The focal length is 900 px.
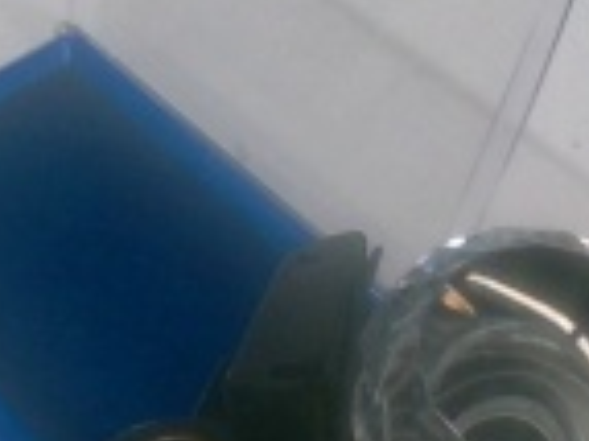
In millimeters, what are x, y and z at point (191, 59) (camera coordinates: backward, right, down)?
(-263, -27, -45)

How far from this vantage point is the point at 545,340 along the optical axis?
0.083 metres

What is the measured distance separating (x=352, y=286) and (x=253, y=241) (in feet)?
0.407

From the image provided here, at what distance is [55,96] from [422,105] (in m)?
0.104

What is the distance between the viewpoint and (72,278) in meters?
0.215

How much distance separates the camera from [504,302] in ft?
0.279

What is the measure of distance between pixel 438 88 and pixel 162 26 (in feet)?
0.330

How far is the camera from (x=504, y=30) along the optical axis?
16.9 centimetres

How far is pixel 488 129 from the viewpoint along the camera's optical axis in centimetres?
18.2

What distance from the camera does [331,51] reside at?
21.3 cm

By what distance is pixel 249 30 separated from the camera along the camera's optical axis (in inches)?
9.16

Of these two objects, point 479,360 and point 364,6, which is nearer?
point 479,360

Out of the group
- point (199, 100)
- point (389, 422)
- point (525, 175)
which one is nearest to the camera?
point (389, 422)

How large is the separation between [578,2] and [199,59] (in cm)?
12.5

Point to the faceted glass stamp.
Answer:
(529, 381)

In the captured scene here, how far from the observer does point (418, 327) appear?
0.085m

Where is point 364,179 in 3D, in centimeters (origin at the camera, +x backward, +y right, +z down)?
(-23.2, 1.9, -1.0)
